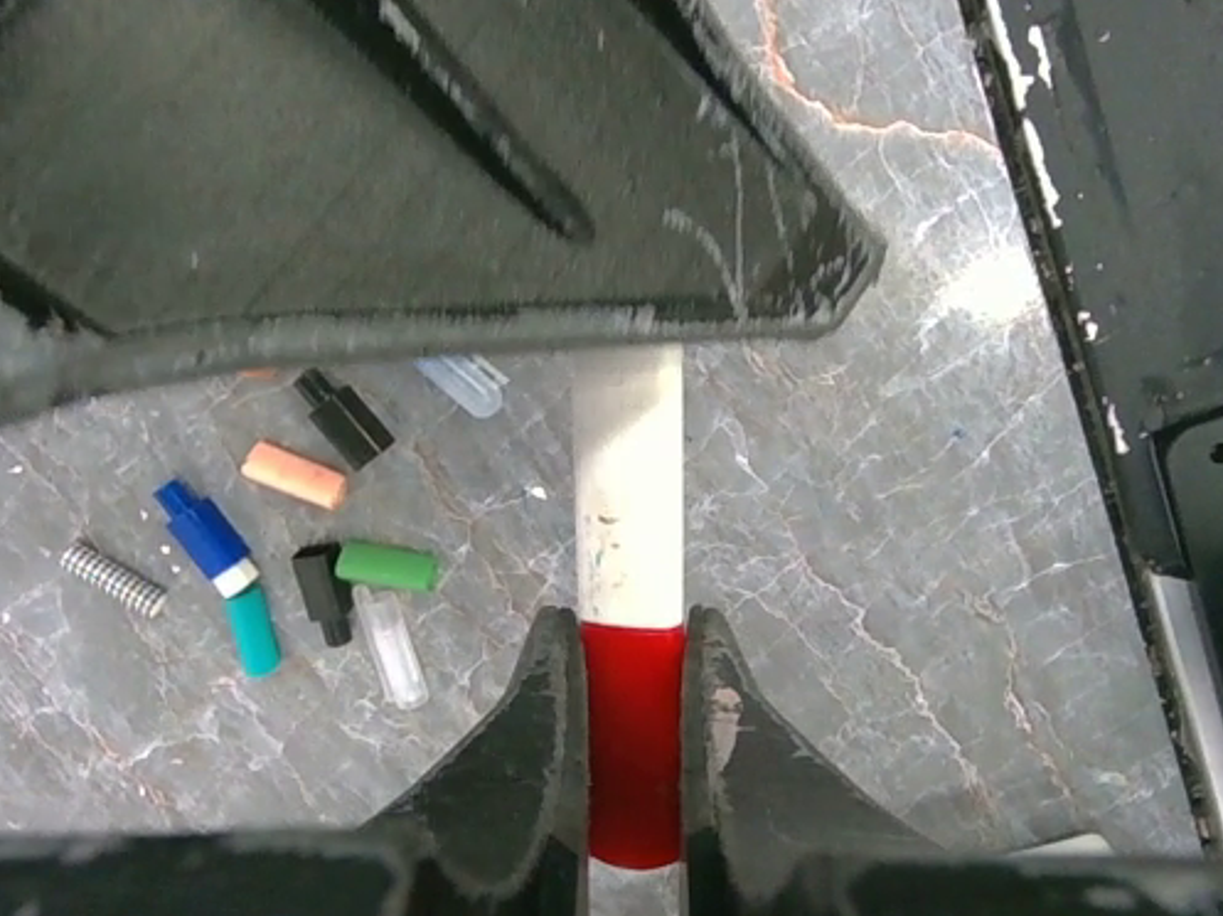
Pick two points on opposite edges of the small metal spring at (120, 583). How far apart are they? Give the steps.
True size ~ 3.5 cm
Opposite edges: (67, 552), (160, 607)
Size in pixels = sqrt((160 - 67)**2 + (607 - 552)**2) = 108 px
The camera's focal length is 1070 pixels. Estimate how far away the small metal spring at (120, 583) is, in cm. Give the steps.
Depth = focal length * true size / size in pixels = 1070 * 3.5 / 108 = 34.7 cm
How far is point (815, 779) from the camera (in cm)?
8.8
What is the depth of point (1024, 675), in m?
0.338
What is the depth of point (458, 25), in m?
0.089
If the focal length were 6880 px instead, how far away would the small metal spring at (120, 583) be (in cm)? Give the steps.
Depth = focal length * true size / size in pixels = 6880 * 3.5 / 108 = 223.0 cm
